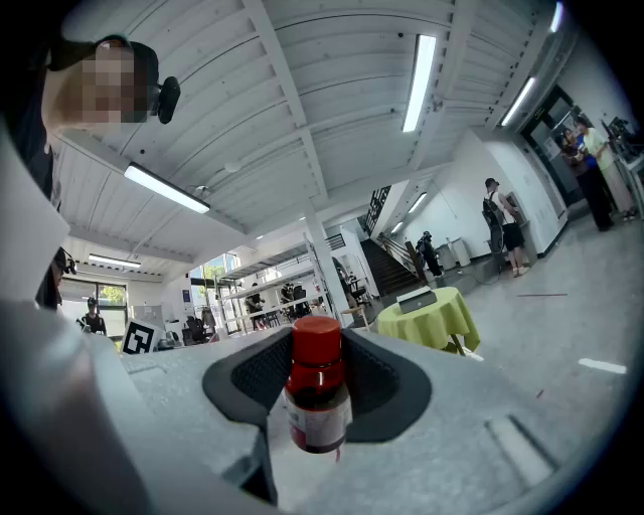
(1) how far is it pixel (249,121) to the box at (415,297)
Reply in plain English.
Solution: It's about 2.23 meters.
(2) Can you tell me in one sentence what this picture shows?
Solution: A wide fisheye view shows a dark gripper at a small red-capped bottle on a grey surface, in a bright indoor hall with several people, a staircase and a round table with a yellow-green tablecloth.
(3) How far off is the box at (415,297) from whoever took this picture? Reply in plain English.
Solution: Its depth is about 0.92 meters.
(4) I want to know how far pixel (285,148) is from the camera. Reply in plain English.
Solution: Estimated at 1.73 meters.
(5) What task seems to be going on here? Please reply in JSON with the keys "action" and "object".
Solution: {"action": "grasping or handling with a gripper", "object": "small bottle with a red cap and a pale label"}
